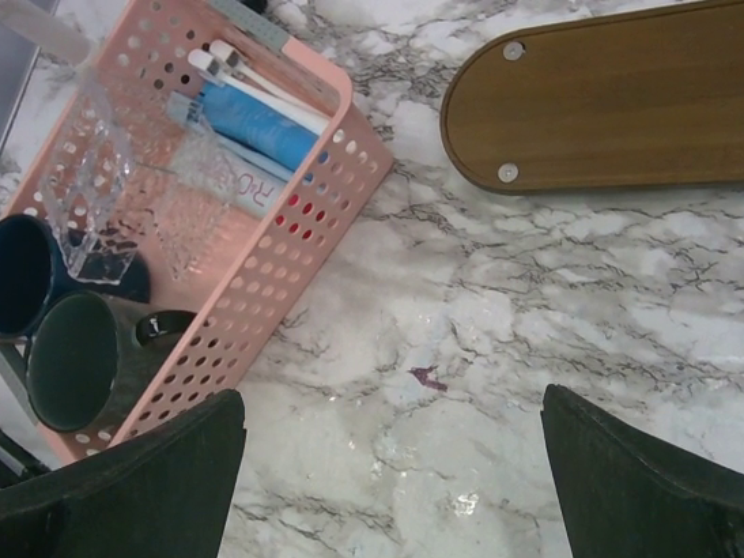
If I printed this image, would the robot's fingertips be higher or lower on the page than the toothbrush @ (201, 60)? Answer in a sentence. In the image, the robot's fingertips appear lower than the toothbrush @ (201, 60).
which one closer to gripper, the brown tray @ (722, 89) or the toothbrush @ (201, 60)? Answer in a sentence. The closer one is the brown tray.
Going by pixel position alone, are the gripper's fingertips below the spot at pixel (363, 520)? No.
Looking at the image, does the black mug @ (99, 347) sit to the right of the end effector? No
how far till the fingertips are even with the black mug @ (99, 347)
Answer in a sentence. That'd be 0.124 m.
